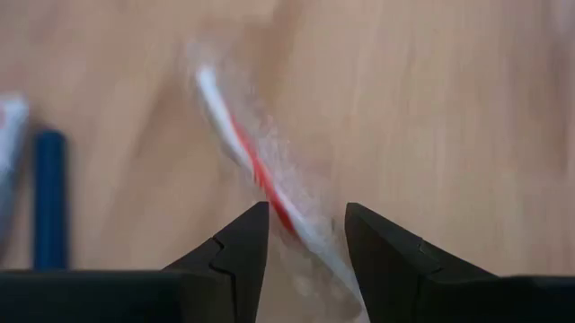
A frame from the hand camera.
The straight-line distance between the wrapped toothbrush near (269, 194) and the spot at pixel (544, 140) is 12 cm.
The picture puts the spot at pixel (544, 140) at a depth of 12 cm.
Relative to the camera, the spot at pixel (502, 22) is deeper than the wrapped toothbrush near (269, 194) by 2 cm.
